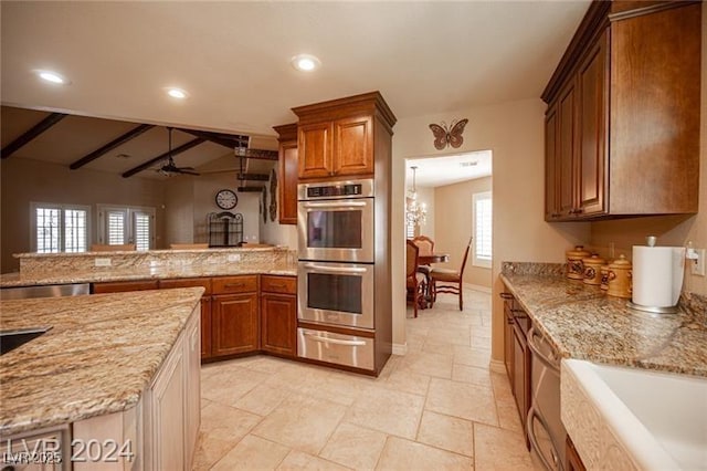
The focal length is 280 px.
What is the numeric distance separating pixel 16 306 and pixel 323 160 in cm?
216

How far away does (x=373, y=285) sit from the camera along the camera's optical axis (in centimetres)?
245

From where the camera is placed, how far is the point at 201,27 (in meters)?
1.66

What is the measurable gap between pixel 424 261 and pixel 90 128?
22.7 ft

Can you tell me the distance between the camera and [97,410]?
657 millimetres

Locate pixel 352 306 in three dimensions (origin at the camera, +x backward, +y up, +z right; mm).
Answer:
(-2516, -645, -5)

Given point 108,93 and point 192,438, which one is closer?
point 192,438

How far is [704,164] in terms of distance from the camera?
1.27 metres

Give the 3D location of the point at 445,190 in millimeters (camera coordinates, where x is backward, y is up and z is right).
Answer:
(-7293, 1173, 2419)

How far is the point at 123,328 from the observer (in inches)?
44.3

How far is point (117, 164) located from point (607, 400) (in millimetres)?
9943

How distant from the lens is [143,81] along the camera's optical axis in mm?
2246

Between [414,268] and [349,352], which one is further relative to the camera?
[414,268]

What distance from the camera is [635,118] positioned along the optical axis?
1367 mm

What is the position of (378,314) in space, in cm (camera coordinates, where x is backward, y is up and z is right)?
(-253, -72, 23)

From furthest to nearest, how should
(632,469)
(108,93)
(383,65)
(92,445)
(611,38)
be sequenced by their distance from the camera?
(108,93)
(383,65)
(611,38)
(92,445)
(632,469)

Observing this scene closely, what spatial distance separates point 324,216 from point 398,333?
1504 millimetres

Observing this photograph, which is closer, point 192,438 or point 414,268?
point 192,438

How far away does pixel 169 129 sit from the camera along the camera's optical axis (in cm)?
606

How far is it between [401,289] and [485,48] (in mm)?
2179

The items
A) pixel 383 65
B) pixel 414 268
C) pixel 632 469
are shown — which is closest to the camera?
pixel 632 469

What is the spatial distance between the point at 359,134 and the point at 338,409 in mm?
2242

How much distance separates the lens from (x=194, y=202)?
850 centimetres
